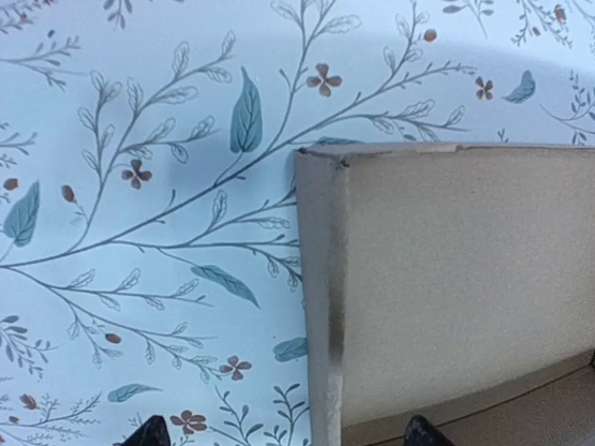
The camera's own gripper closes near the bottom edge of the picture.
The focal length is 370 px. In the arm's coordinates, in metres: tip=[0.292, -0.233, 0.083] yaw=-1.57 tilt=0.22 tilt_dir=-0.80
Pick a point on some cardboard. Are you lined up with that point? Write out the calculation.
Cardboard: pixel (459, 265)
Spot straight below the gripper: (260, 315)
Gap right in the image ≈ 0.104 m
Gap up in the image ≈ 0.020 m
Image right, in the arm's axes = (cos(yaw), sin(yaw)) = (cos(-1.57), sin(-1.57)) = (0.001, -1.000)
Image up, in the arm's axes = (-sin(yaw), cos(yaw)) = (1.000, 0.001)
Move = gap right · image right + gap up · image up = 0.104 · (0.001, -1.000) + 0.020 · (1.000, 0.001) = (0.020, -0.104) m
New position = tip + move = (0.292, -0.233) + (0.020, -0.104) = (0.312, -0.337) m
Length of the move = √(0.020² + (-0.104)²) = 0.106 m
Lined up (within 0.02 m)? 0.106 ≥ 0.02, so no
